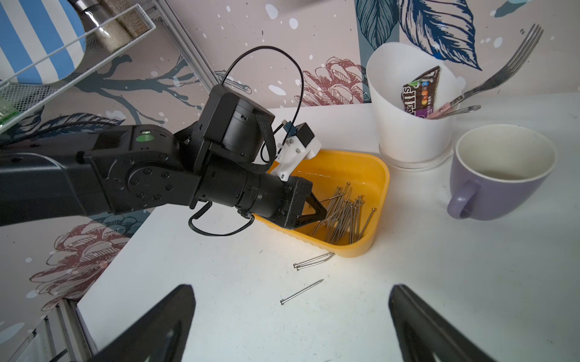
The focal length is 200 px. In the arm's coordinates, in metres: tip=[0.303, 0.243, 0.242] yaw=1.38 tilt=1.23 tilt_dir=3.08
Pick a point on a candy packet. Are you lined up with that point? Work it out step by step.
Candy packet: at (420, 93)
Where the gripper would land, going straight down: (355, 348)
Error right in the picture ≈ 0.182 m
Error up in the picture ≈ 0.301 m
Picture right, in the arm's axes = (cos(yaw), sin(yaw)) = (cos(1.38), sin(1.38)) = (0.190, 0.982)
Picture up, in the arm's axes = (-sin(yaw), cos(yaw)) = (-0.982, 0.190)
Move = error right × picture right + error up × picture up = 0.182 × (0.190, 0.982) + 0.301 × (-0.982, 0.190) = (-0.261, 0.236) m
Goal = tip + move = (0.303, 0.243) + (-0.261, 0.236) = (0.042, 0.479) m
Length of the move = √((-0.261)² + 0.236²) = 0.352 m
Lined up (within 0.02 m)? 0.352 ≥ 0.02, so no
